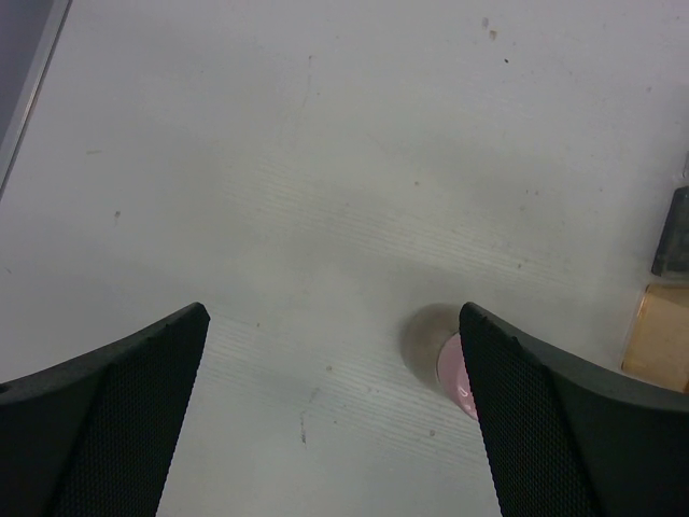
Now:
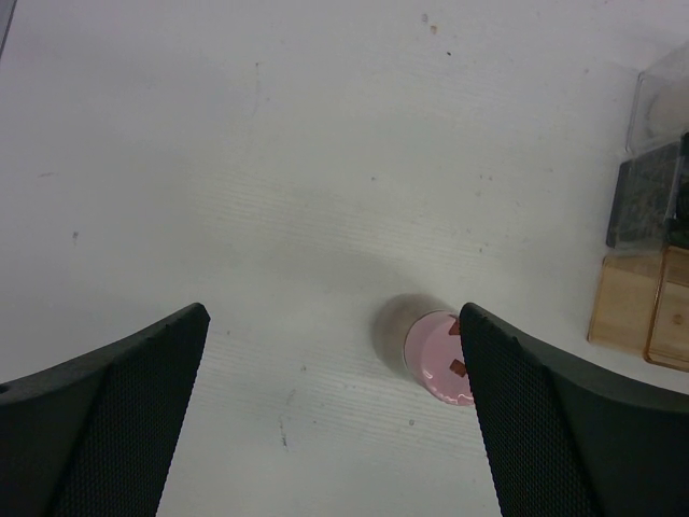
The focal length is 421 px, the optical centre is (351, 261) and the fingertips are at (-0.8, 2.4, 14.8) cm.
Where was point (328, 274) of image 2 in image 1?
[363, 275]
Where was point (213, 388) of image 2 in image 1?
[239, 378]
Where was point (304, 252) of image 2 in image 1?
[340, 251]
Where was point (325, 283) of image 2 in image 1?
[358, 285]
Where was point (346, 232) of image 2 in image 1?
[384, 234]
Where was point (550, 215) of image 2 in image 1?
[595, 237]
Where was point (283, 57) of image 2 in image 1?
[337, 52]
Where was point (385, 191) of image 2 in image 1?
[428, 197]
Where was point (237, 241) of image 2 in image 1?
[273, 235]
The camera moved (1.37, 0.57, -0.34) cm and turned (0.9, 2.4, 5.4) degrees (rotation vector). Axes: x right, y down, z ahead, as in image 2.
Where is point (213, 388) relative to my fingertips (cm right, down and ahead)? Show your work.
Same point in image 1: (239, 378)
Lens distortion: small
With the camera's turn undone = (239, 378) rotated by (-0.9, -2.4, -5.4) degrees = (231, 398)
Shift in x = 231 - 213 = 18 px
Pixels from centre = 231 - 351 = -120 px
Depth = (focal length × move right - pixels from centre × move ahead) / shift = (421 × 1.37 - (-120) × (-0.34)) / 18 = (576.77 - 40.8) / 18 = 535.97 / 18 = 29.8 cm
Right of the camera = (x - centre x) × depth / focal length = (213 - 351) × 29.8 / 421 = -9.8 cm
Down from the camera = (y - centre y) × depth / focal length = (388 - 261) × 29.8 / 421 = 9.0 cm
Offset = (right, down, depth) - fingertips = (-9.8, 9.0, 29.8) - (-0.8, 2.4, 14.8) = (-9.0, 6.6, 15.0) cm
If I closed now, would that point be between the fingertips? no
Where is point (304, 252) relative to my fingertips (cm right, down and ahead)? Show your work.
Same point in image 1: (340, 251)
Lens distortion: small
With the camera's turn undone = (340, 251) rotated by (-0.9, -2.4, -5.4) degrees = (322, 260)
Shift in x = 322 - 304 = 18 px
Pixels from centre = 322 - 351 = -29 px
Depth = (focal length × move right - pixels from centre × move ahead) / shift = (421 × 1.37 - (-29) × (-0.34)) / 18 = (576.77 - 9.86) / 18 = 566.91 / 18 = 31.5 cm
Right of the camera = (x - centre x) × depth / focal length = (304 - 351) × 31.5 / 421 = -3.5 cm
Down from the camera = (y - centre y) × depth / focal length = (252 - 261) × 31.5 / 421 = -0.7 cm
Offset = (right, down, depth) - fingertips = (-3.5, -0.7, 31.5) - (-0.8, 2.4, 14.8) = (-2.7, -3.1, 16.7) cm
If I closed now, would that point be between the fingertips? no
